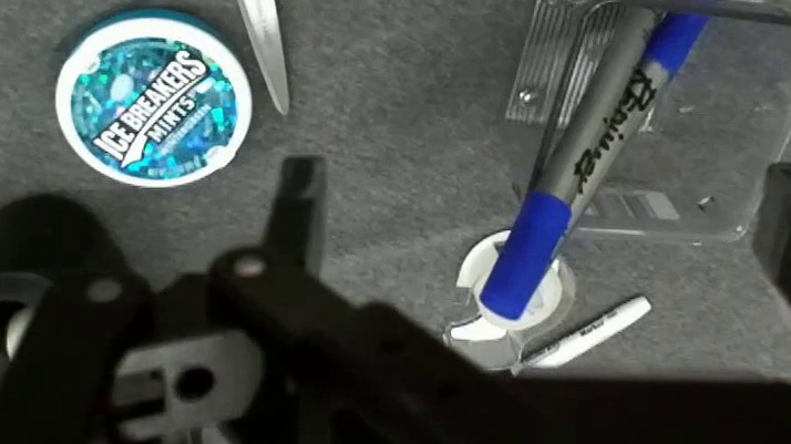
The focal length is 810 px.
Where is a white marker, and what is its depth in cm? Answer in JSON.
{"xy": [554, 355], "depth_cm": 45.7}
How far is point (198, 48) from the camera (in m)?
0.326
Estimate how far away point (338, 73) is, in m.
0.359
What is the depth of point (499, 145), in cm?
39.0
